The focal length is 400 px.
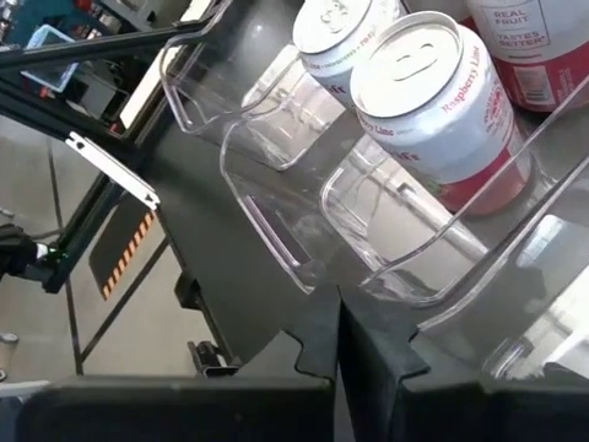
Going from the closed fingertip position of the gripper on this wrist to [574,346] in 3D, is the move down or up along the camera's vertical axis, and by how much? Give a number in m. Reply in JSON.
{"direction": "down", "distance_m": 0.048}

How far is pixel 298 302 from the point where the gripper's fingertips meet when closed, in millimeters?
234

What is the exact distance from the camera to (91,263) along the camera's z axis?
2609 mm

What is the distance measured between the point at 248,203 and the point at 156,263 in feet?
6.435

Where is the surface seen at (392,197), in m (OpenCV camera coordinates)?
(0.077, -0.019, 0.312)

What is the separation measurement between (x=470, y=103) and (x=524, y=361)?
149mm

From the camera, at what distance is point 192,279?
443 mm

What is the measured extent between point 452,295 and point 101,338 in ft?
7.745

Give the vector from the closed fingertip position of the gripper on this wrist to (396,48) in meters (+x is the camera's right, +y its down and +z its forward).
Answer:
(0.037, -0.102, 0.080)

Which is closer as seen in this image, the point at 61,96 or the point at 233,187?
the point at 233,187

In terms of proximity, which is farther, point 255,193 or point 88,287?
point 88,287

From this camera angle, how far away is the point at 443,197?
240mm

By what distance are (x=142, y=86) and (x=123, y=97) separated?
221.8 cm

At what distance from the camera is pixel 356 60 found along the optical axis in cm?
21.7

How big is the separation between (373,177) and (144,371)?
184.4 cm

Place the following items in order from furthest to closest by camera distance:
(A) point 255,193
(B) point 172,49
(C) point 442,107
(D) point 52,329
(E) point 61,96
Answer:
(D) point 52,329 > (E) point 61,96 > (B) point 172,49 > (A) point 255,193 > (C) point 442,107

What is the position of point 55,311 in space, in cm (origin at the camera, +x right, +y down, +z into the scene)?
(-164.3, 62.1, 273.4)

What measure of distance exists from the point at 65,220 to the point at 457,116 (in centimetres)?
329.6

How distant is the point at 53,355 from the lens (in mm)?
2528

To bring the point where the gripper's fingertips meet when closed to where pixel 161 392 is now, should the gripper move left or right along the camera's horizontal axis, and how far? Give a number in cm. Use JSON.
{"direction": "left", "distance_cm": 2.3}

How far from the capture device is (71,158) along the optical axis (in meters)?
3.303

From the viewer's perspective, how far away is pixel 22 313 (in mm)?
3104

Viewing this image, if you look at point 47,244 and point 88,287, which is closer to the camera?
point 47,244

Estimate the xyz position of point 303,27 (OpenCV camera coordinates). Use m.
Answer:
(0.006, -0.116, 0.240)

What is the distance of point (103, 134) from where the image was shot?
0.577 metres

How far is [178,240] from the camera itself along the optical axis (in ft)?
1.597

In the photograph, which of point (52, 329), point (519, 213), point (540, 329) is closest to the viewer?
point (540, 329)
